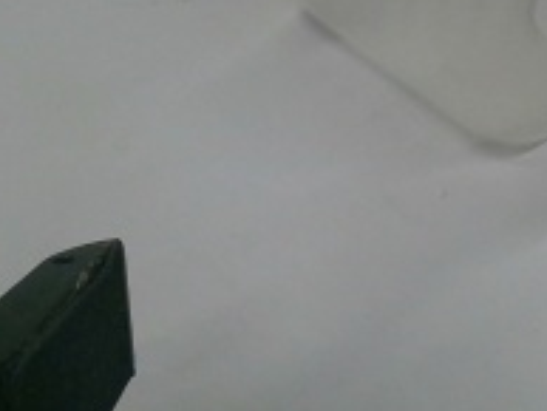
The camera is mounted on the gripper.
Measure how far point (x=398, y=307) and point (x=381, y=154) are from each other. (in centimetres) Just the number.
6.5

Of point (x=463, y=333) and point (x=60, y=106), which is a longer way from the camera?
point (x=60, y=106)

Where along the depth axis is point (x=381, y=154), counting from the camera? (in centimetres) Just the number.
22.4

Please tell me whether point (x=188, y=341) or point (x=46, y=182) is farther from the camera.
point (x=46, y=182)

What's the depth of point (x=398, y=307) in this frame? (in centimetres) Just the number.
18.2

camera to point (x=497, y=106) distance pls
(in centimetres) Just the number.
20.7

